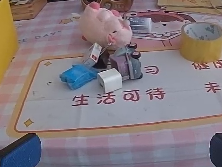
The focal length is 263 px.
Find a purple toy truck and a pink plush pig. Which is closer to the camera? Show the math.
Purple toy truck: at (127, 62), depth ≈ 39.7 cm
Pink plush pig: at (104, 26), depth ≈ 46.8 cm
Comparison: 39.7 < 46.8
Answer: purple toy truck
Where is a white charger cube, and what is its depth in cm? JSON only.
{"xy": [109, 80], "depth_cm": 37.8}
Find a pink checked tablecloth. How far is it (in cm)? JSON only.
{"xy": [134, 142], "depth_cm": 30.6}
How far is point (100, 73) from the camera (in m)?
0.388
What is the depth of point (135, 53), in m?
0.397
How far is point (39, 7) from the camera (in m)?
0.726
